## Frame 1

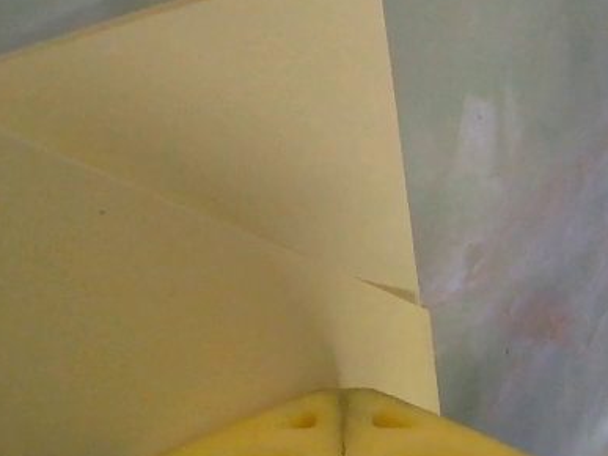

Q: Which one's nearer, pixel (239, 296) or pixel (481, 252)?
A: Pixel (239, 296).
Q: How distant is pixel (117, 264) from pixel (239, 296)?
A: 0.017 m.
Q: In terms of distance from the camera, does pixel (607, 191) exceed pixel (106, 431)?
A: Yes.
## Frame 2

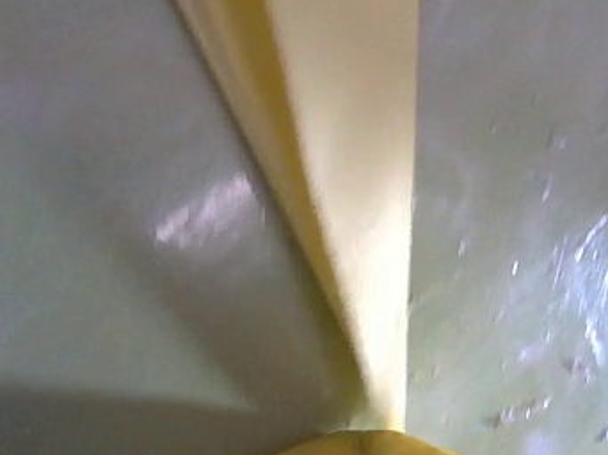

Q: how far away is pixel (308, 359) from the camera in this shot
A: 0.087 m.
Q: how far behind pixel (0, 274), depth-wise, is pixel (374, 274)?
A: 0.022 m.
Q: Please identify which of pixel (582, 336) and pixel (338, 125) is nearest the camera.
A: Pixel (338, 125).
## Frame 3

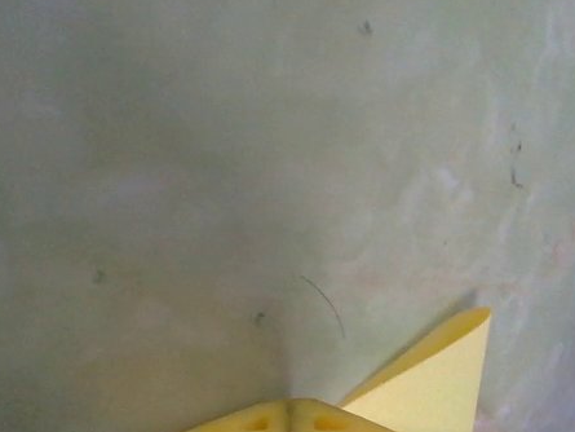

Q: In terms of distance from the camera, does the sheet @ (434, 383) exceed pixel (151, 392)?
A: Yes.
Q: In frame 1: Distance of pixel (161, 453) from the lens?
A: 0.074 m.
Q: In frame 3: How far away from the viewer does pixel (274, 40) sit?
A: 0.067 m.
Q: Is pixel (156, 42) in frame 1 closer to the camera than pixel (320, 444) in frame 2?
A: Yes.
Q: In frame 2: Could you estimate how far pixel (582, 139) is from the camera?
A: 0.105 m.
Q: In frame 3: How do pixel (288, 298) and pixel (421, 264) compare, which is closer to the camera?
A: Pixel (288, 298).
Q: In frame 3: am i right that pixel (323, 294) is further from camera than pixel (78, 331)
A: Yes.
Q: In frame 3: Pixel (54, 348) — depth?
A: 0.059 m.
